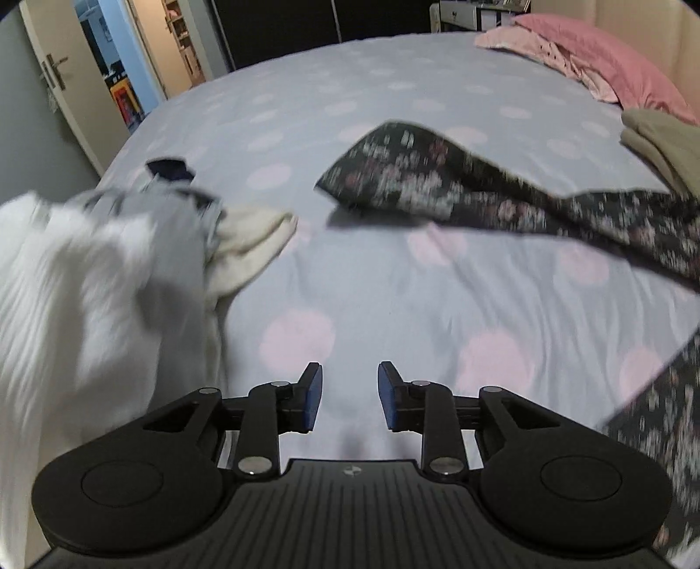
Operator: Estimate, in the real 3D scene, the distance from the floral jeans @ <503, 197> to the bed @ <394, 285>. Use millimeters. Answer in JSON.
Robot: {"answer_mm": 176}
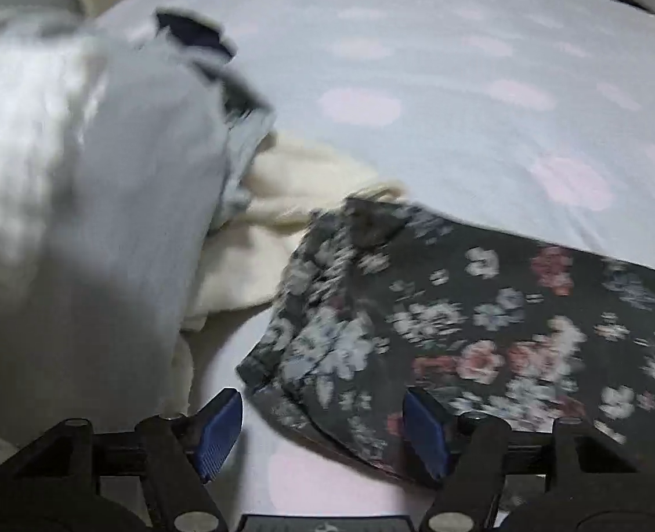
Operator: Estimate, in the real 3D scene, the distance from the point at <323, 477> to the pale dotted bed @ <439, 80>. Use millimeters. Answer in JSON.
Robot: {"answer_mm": 383}
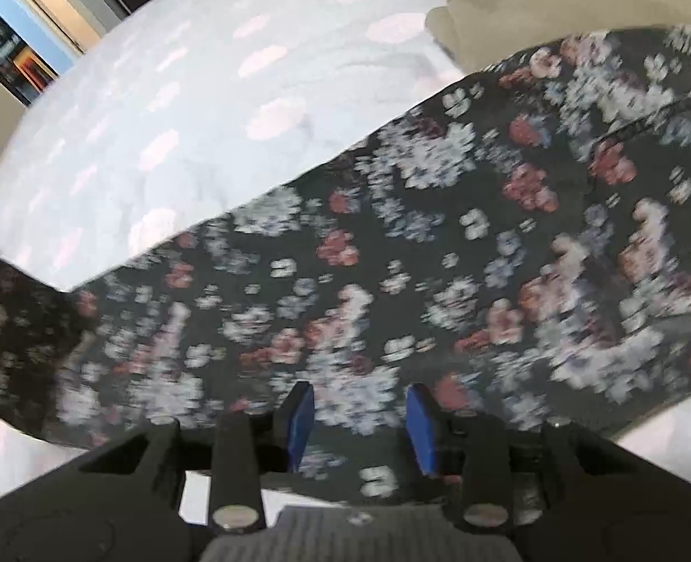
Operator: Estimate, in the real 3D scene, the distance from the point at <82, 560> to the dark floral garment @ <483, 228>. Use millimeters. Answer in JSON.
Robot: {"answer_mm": 226}
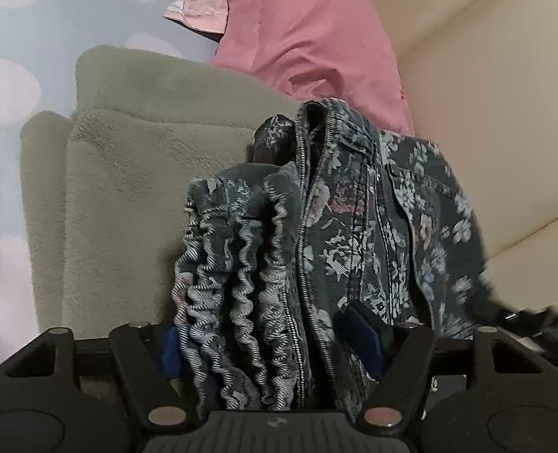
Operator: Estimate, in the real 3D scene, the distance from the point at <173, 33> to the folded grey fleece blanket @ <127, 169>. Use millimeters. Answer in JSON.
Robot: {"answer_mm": 292}
